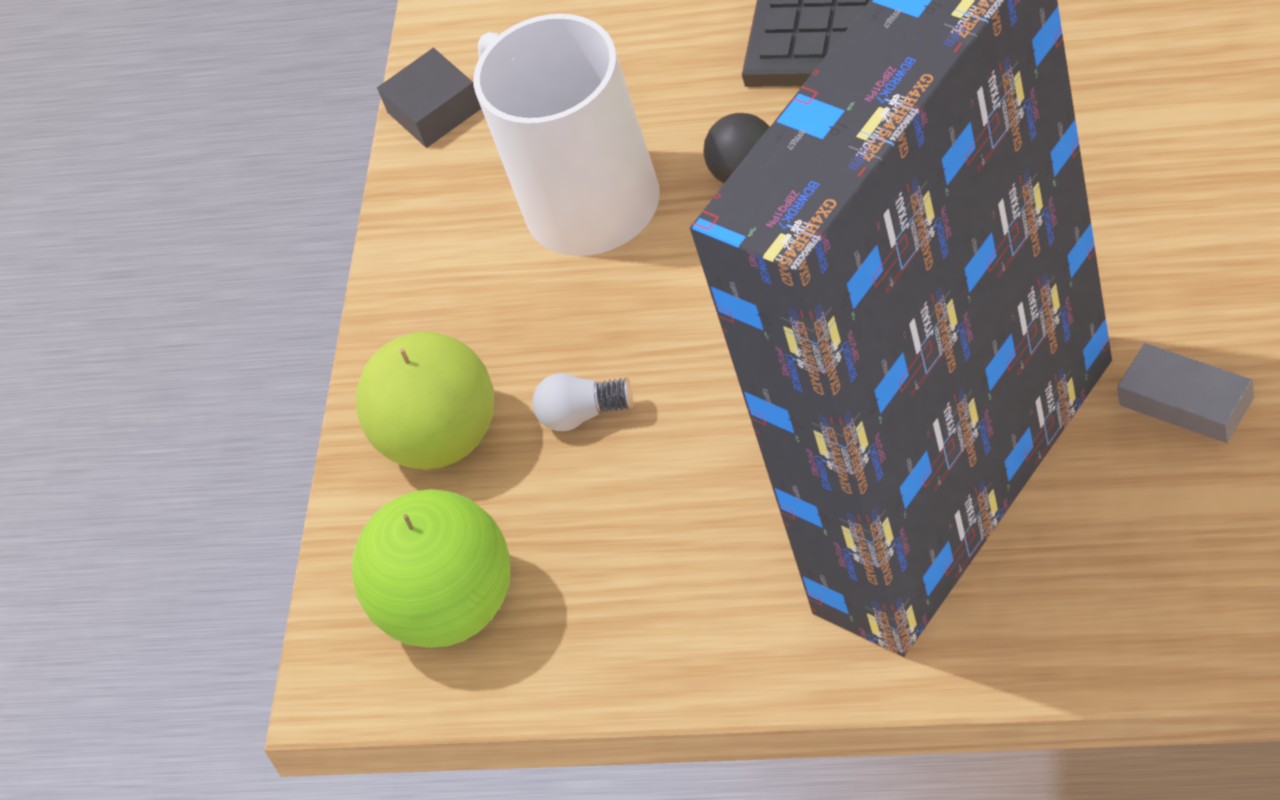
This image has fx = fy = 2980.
Say the depth of the mug at [575, 152].
(A) 5 feet
(B) 11 feet
A
Say the depth of the block at [1185, 392].
(A) 2 feet
(B) 5 feet
(C) 1 foot
B
Say the depth of the box at [910, 297].
(A) 7 feet
(B) 4 feet
(C) 13 feet
(D) 2 feet
B
Say the depth of pixel [630, 244].
5 feet
Say the depth of pixel [405, 450].
(A) 5 feet
(B) 8 feet
A
Say the depth of pixel [781, 56].
(A) 5 feet
(B) 3 feet
(C) 9 feet
A
